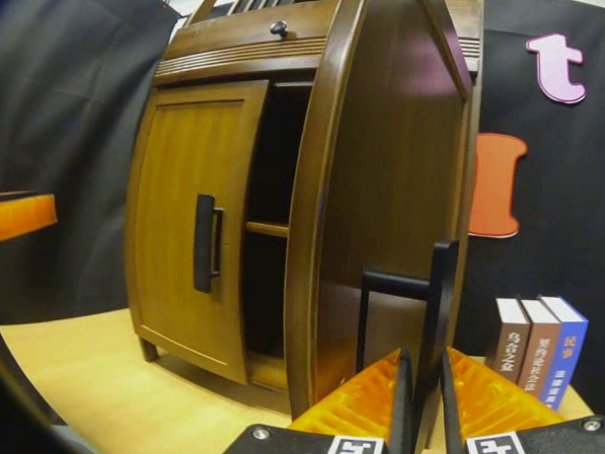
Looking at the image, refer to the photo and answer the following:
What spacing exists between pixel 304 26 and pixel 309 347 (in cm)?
48.6

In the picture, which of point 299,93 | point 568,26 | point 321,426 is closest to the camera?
point 321,426

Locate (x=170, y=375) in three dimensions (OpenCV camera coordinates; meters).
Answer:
(-0.315, 0.354, 0.590)

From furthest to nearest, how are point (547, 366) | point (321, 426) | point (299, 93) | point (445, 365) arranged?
point (299, 93)
point (547, 366)
point (445, 365)
point (321, 426)

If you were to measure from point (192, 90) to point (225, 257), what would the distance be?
317 millimetres

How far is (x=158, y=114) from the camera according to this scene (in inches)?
20.83

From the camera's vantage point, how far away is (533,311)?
0.36 m

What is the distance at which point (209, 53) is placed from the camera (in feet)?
1.57

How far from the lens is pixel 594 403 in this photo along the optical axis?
571 mm

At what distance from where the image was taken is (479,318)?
75.3 centimetres

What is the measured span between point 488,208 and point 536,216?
0.14 metres

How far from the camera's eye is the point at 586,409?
1.107 ft

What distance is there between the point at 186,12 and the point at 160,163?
1.51 m

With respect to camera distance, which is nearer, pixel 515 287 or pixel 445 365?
pixel 445 365

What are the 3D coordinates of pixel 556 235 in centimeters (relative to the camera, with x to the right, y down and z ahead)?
(65.4, 4.1, 65.3)

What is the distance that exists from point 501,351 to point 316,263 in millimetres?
373

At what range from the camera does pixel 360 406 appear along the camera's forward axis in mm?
93

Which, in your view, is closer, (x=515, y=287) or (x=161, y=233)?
(x=161, y=233)

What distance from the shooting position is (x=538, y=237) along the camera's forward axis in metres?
0.68

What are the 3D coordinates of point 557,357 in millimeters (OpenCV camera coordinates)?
(317, 217, 301)

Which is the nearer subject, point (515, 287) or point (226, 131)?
point (226, 131)

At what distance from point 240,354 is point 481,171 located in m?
0.73

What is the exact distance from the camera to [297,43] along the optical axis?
410 mm
